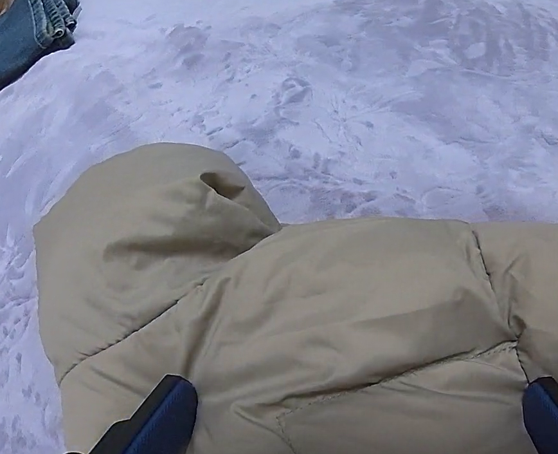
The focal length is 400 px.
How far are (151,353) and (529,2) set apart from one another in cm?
50.7

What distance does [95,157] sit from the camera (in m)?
0.270

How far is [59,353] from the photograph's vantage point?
0.143 metres

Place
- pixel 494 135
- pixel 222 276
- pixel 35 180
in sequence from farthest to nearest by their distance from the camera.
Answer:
pixel 35 180, pixel 494 135, pixel 222 276

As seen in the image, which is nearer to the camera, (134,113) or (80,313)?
(80,313)

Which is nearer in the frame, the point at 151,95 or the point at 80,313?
the point at 80,313

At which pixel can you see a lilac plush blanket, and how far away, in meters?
(358,52), 0.311 meters

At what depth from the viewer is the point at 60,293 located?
0.151 meters

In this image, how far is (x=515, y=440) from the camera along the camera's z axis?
3.42 inches

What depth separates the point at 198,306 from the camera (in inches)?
5.13

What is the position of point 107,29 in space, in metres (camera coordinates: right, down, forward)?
(-0.222, -0.242, 0.418)

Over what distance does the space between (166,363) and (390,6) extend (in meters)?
0.390

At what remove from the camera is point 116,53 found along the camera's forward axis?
35.8 centimetres

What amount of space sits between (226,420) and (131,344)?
46 mm

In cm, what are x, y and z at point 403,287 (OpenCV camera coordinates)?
(3.7, 1.8, 11.4)

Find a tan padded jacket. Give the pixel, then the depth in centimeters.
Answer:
(358, 374), 10.4 centimeters

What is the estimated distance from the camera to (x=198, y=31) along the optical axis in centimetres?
33.7

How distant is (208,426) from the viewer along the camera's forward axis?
0.109m

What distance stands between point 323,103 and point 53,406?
0.261 m
